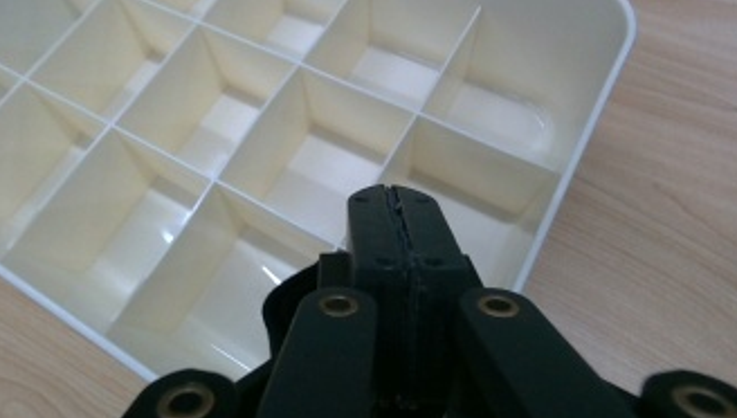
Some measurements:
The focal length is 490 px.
**Question:** What's the as-the-crow-flies distance from the tray located at 592,115 to the spot at 432,156?
(a) 0.15 m
(b) 0.07 m
**Answer:** b

**Question:** Using depth, how far is the spot at 131,284 from the spot at 672,347?
(a) 0.65 m
(b) 0.39 m
(c) 0.24 m
(d) 0.14 m
**Answer:** c

**Question:** Hey, which is nearer the camera, the spot at 135,214 or the tray located at 592,115?
(a) the spot at 135,214
(b) the tray located at 592,115
**Answer:** b

